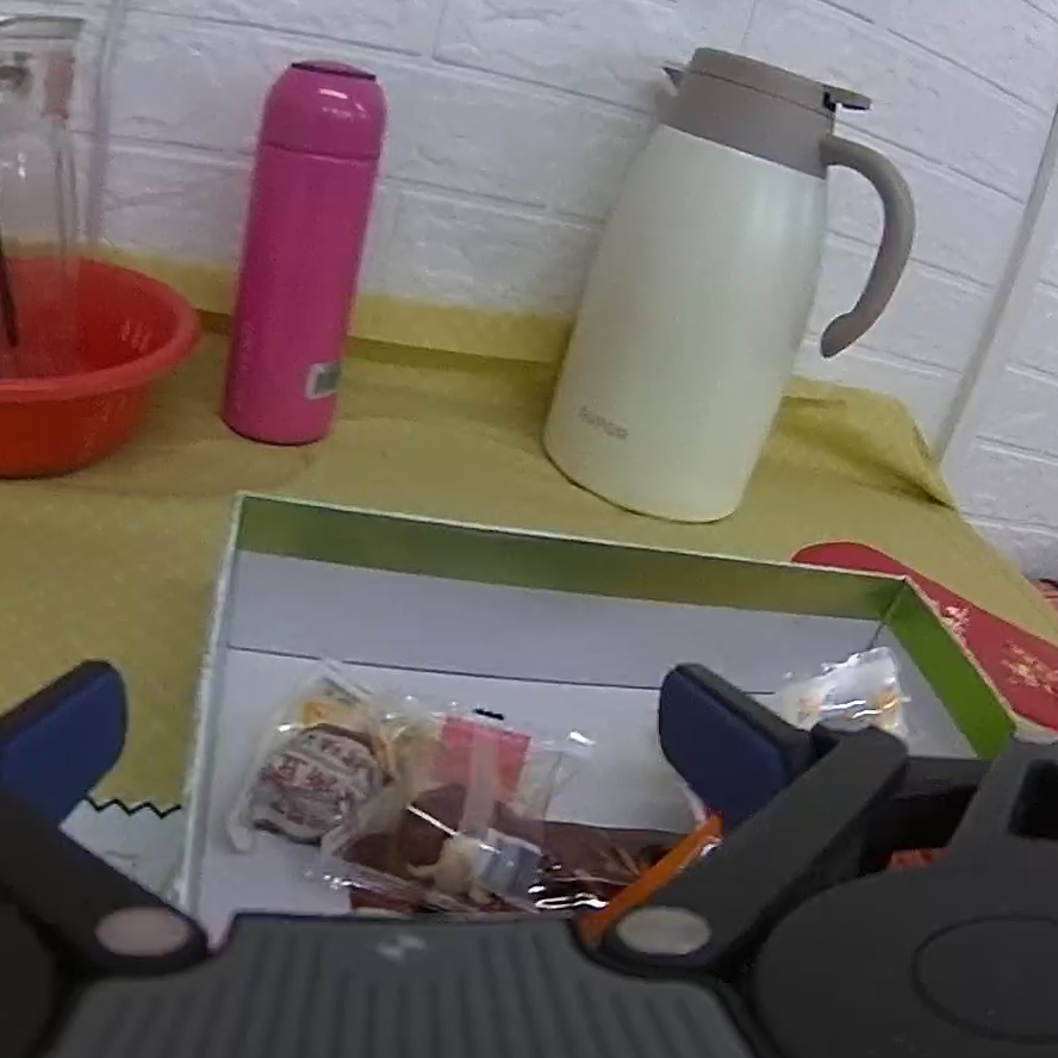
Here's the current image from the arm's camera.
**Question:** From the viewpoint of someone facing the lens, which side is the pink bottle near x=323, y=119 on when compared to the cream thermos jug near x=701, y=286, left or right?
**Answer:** Right.

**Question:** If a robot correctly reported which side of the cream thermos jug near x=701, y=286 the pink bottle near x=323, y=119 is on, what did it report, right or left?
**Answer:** Left.

